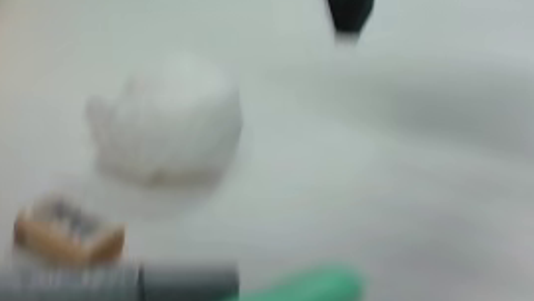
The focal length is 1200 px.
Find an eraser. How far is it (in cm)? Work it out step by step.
Location: (58, 228)
Opposite edges: (24, 212), (116, 258)
Size in the image = sqrt((116 - 24)**2 + (258 - 212)**2) = 103 px
Actual size ~ 3.5 cm
Distance = focal length * actual size / size in the image = 1200 * 3.5 / 103 = 40.8 cm
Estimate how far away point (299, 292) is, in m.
0.393
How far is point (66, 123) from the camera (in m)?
0.495
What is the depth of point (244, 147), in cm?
49.0
